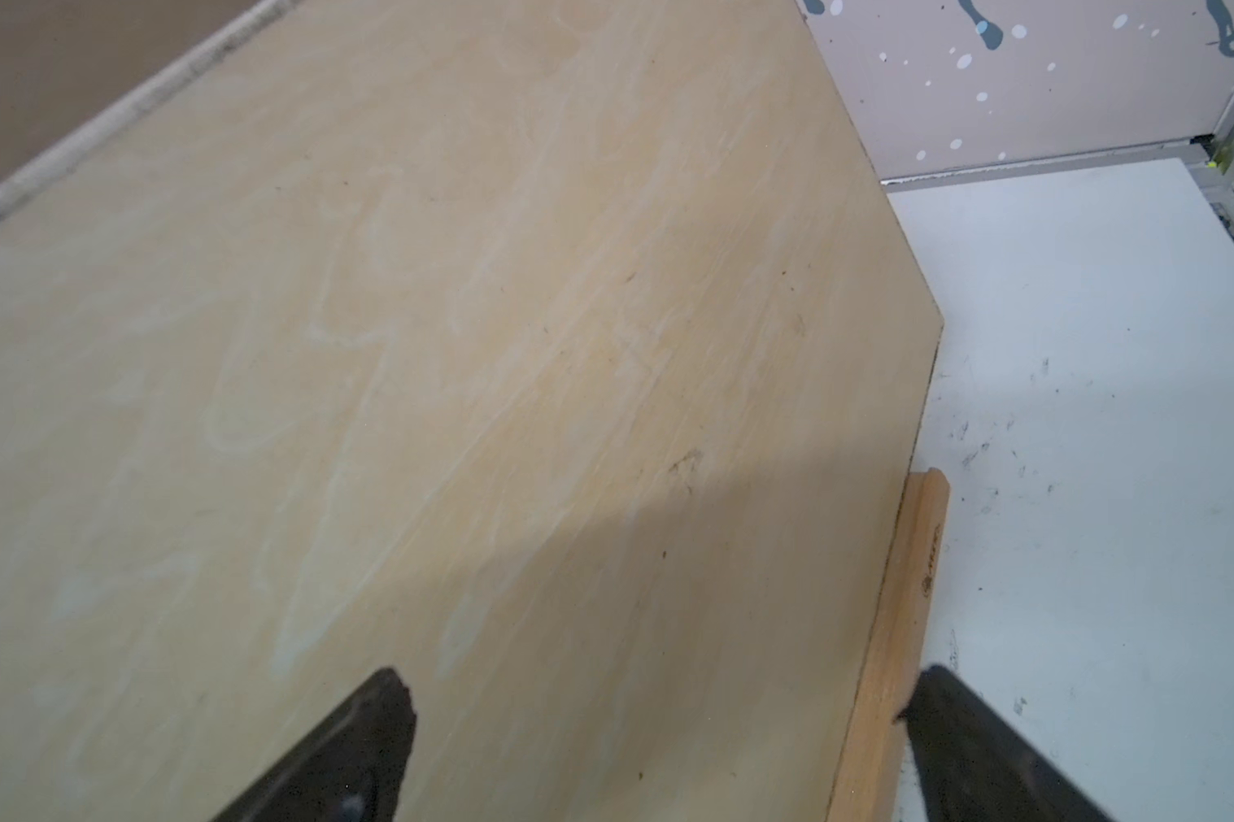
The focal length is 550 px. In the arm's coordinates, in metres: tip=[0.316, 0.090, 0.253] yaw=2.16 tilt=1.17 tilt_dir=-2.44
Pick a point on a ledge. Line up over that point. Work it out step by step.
Ledge: pixel (892, 661)
Where the gripper would land: (758, 784)
Offset right in the image ≈ 0.061 m
Offset up in the image ≈ 0.047 m
Image right, in the arm's axes = (cos(yaw), sin(yaw)) = (cos(2.16), sin(2.16)) = (-0.556, 0.831)
Image up, in the arm's axes = (-sin(yaw), cos(yaw)) = (-0.831, -0.556)
Move = offset right × image right + offset up × image up = 0.061 × (-0.556, 0.831) + 0.047 × (-0.831, -0.556) = (-0.073, 0.025) m
New position = tip + move = (0.316, 0.090) + (-0.073, 0.025) = (0.243, 0.115) m
Length of the move = √((-0.073)² + 0.025²) = 0.077 m
Lined up already (within 0.02 m)? 0.077 ≥ 0.02, so no
